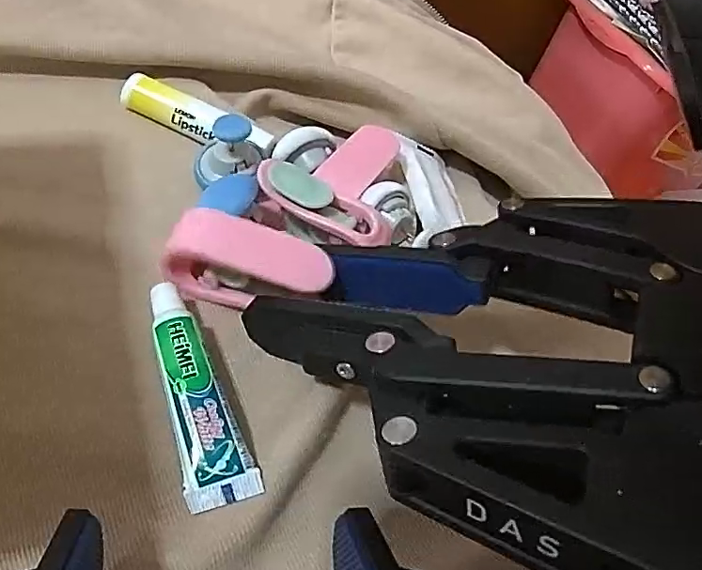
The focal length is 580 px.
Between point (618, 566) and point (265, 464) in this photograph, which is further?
point (265, 464)

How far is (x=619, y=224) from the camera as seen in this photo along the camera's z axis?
0.148 m

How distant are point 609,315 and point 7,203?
0.184 meters

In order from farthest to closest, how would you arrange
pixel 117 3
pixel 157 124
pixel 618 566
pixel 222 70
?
1. pixel 117 3
2. pixel 222 70
3. pixel 157 124
4. pixel 618 566

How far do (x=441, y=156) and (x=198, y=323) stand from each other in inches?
6.08

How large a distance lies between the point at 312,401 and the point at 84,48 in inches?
6.98

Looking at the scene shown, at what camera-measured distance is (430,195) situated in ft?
0.726

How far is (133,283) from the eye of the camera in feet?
0.534

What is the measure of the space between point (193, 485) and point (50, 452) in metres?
0.037

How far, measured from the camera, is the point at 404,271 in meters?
0.161

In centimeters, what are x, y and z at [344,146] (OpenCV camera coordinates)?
(-0.1, -5.1, 21.0)

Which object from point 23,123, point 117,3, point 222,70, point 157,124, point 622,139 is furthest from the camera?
point 622,139

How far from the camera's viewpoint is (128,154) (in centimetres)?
19.7

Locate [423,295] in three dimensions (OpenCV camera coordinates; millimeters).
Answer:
(21, 3, 163)

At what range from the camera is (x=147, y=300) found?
0.527ft

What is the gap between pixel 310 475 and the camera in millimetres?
146

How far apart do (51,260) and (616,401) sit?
0.153 meters

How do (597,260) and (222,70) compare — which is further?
(222,70)

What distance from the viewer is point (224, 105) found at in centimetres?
22.3

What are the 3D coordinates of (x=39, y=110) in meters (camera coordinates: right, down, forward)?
(-0.117, -0.073, 0.196)

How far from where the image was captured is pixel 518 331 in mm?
216

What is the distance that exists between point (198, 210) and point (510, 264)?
8.9 cm

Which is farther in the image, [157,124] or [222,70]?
[222,70]
